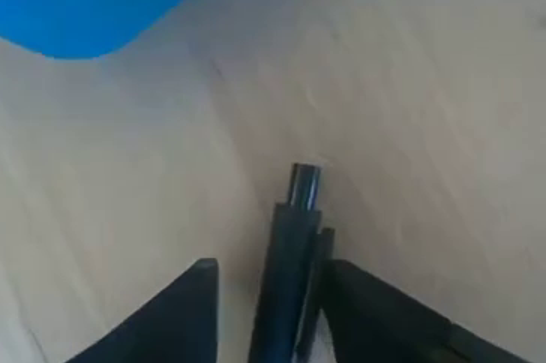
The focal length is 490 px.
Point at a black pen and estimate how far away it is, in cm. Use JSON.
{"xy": [279, 294], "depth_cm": 9.8}
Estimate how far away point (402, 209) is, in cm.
9.3
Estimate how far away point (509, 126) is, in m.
0.088
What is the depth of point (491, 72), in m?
0.089
